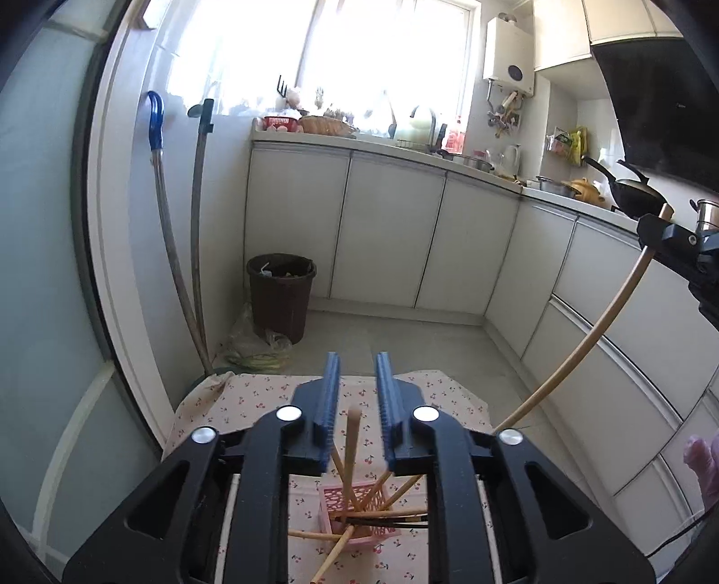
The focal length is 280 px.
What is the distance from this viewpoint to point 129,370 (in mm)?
252

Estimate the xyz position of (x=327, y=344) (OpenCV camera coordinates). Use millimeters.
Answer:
(-127, 204, 1097)

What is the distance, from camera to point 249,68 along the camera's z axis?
0.653 meters

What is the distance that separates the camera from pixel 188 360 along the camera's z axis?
2.152 feet

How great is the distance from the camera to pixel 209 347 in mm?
818

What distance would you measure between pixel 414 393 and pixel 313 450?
0.135 ft

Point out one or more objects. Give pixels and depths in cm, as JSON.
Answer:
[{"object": "cherry-print cloth", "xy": [252, 404], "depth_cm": 45.1}, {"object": "pink lattice basket", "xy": [355, 506], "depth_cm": 24.8}, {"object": "brown bin", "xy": [281, 292], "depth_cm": 90.8}]

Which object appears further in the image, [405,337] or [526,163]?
[526,163]

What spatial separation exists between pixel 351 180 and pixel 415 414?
107.0 cm

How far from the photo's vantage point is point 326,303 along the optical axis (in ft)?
4.164

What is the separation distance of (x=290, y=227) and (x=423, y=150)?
0.853 metres

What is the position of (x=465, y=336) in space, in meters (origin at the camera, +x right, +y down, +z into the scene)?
(0.533, 0.218, 1.318)

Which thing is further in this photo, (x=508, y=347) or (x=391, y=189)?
(x=508, y=347)

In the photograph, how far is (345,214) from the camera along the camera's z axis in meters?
1.090

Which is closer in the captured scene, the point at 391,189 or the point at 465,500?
the point at 465,500

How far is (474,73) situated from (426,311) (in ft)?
5.091

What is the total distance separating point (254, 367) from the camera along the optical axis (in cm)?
87.7

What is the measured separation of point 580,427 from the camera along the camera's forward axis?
625 millimetres
